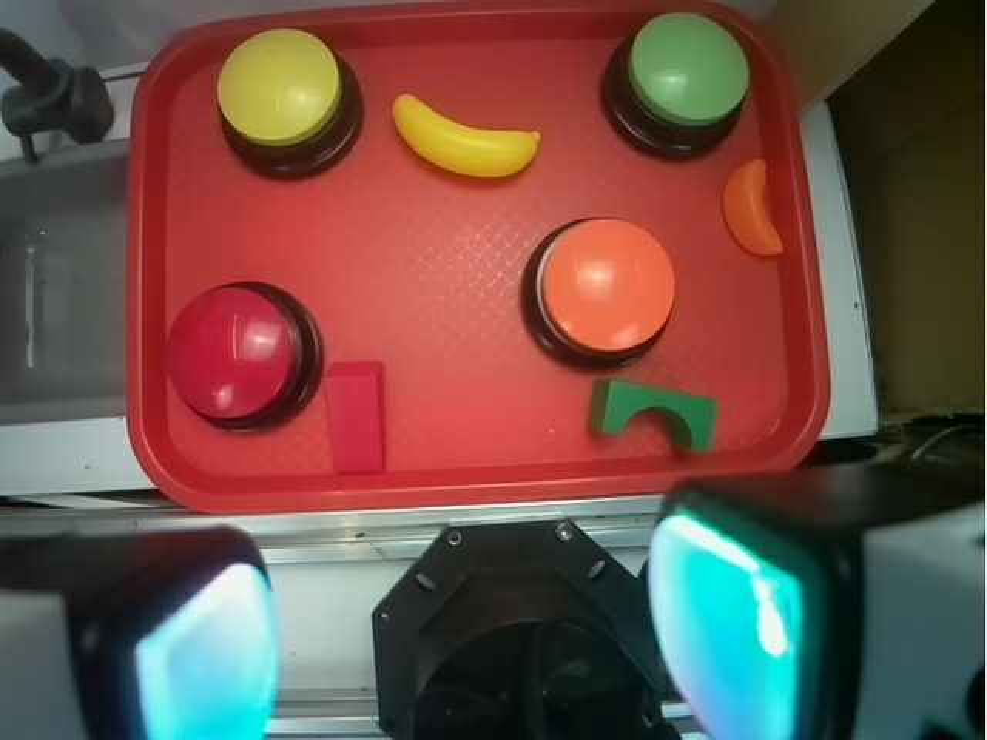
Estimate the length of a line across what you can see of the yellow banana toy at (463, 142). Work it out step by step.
Actual span ≈ 8.5 cm
Edge pixels: (395, 123), (530, 162)
Apparent span = sqrt((530 - 395)^2 + (162 - 123)^2) = 141 px
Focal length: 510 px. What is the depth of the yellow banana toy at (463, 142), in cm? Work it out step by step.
Depth = focal length * actual span / apparent span = 510 * 8.5 / 141 = 30.7 cm
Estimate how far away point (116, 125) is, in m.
0.316
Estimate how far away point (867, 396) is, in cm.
31.7
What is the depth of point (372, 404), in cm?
28.3
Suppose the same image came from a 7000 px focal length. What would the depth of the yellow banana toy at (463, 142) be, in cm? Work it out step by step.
Depth = focal length * actual span / apparent span = 7000 * 8.5 / 141 = 422.0 cm
